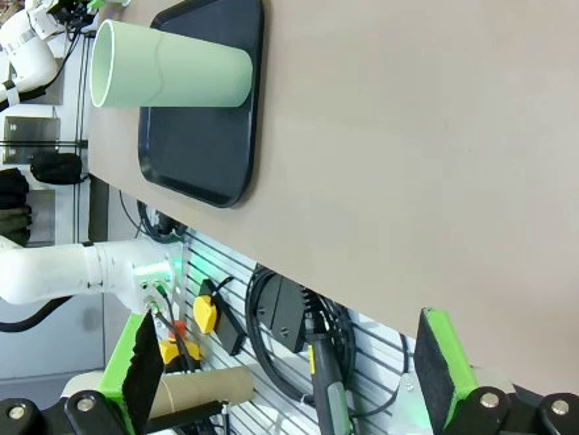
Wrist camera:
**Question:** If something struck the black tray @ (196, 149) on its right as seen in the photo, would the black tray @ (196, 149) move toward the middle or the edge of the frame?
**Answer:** The edge

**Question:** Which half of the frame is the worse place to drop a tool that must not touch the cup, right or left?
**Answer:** Left

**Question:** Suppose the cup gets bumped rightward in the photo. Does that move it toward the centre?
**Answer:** Yes

